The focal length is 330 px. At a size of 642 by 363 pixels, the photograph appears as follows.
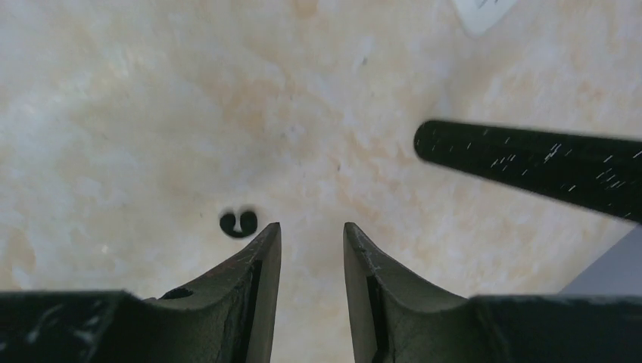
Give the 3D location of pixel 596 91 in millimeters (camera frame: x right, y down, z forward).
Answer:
(295, -100, 347)

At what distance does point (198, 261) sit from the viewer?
0.787 ft

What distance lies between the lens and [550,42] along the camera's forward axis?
307 mm

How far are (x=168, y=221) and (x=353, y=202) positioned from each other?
0.141 meters

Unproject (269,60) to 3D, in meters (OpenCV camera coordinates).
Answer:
(-0.035, -0.083, 0.221)

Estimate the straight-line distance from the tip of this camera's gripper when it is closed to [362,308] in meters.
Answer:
0.060

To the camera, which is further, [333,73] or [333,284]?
[333,284]

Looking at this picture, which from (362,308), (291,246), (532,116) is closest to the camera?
(362,308)

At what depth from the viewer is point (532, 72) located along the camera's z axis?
308mm

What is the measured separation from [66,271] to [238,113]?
152 millimetres

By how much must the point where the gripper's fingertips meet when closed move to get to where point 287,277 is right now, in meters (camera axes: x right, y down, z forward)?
(-0.024, 0.056, 0.120)

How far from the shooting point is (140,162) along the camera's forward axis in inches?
8.24

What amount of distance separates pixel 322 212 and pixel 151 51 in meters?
0.162

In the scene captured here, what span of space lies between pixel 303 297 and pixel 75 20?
0.808 feet

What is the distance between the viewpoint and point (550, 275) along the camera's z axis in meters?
0.405

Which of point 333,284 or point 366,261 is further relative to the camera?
point 333,284

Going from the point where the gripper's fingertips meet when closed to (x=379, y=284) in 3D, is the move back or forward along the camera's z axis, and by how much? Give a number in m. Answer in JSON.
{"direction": "back", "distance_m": 0.070}

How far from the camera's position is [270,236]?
0.397ft

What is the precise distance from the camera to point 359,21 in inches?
9.32

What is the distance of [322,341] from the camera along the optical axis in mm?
300

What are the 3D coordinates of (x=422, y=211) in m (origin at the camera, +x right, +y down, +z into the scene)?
(0.094, 0.026, 0.303)

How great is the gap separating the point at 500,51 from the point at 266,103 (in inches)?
8.51

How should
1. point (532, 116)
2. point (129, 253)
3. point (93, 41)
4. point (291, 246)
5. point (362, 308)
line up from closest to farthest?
point (362, 308) < point (93, 41) < point (129, 253) < point (291, 246) < point (532, 116)

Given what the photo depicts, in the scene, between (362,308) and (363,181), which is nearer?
(362,308)

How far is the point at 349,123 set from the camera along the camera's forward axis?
0.254 m

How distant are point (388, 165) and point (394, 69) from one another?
0.077 m

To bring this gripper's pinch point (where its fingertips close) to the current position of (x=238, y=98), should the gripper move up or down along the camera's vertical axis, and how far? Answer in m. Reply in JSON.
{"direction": "up", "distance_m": 0.078}
